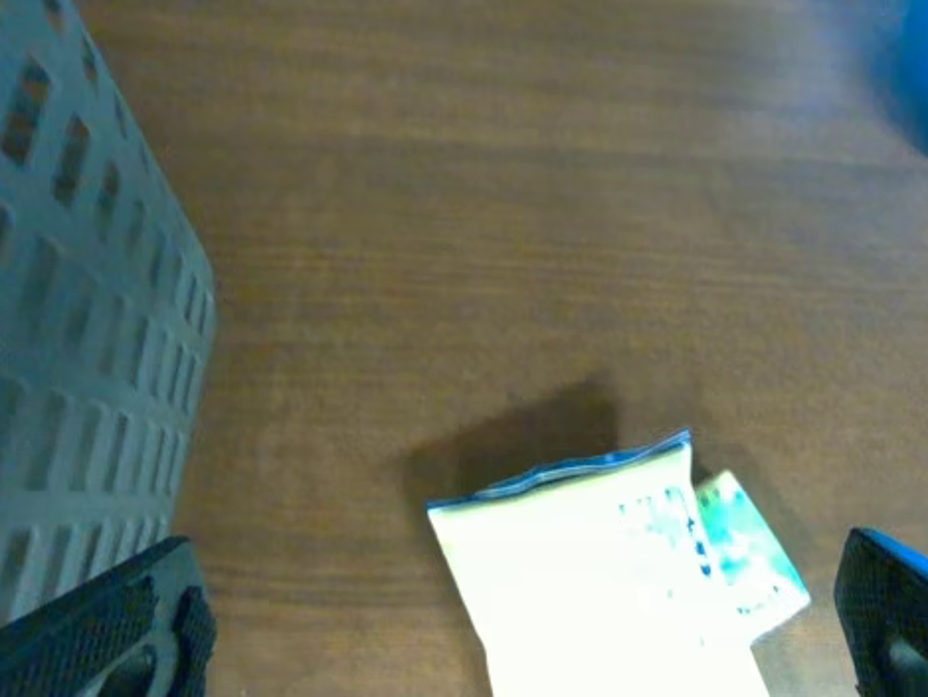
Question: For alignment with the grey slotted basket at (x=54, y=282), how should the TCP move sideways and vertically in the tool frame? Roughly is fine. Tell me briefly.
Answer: I'd say 5 inches to the left and 0 inches up.

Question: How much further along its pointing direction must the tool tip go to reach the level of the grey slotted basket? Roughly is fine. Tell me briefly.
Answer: Close to 4 inches.

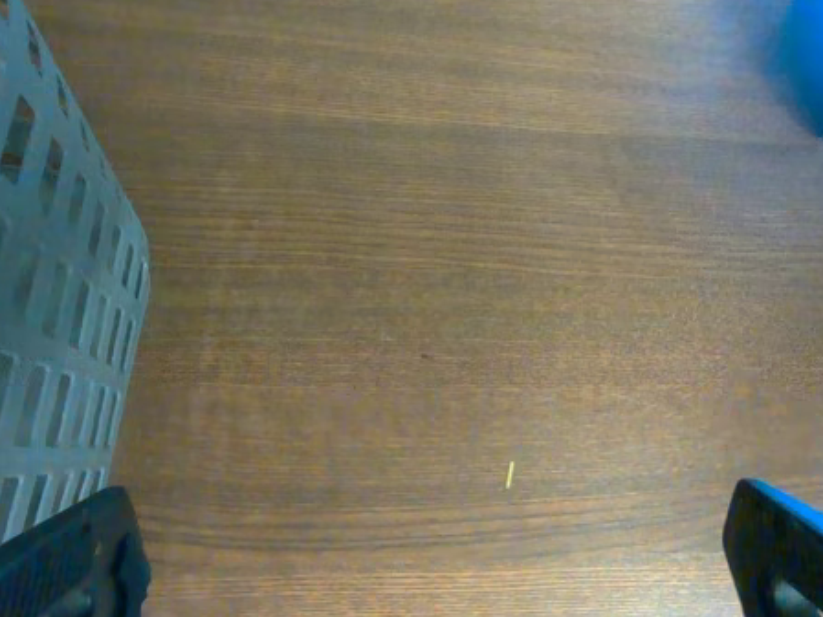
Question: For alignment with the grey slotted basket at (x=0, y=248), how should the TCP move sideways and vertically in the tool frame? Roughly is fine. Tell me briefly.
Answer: I'd say 5 inches to the left and 0 inches up.

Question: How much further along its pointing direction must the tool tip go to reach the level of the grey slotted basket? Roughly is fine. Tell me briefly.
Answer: Close to 4 inches.

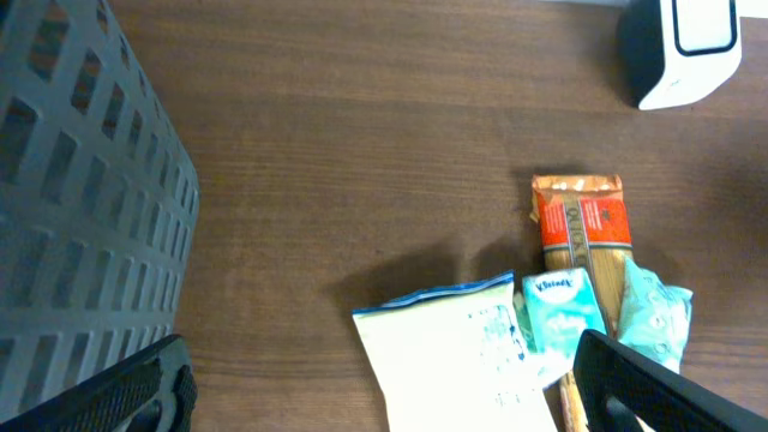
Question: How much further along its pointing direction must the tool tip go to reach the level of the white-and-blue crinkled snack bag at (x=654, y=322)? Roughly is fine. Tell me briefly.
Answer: Close to 7 inches.

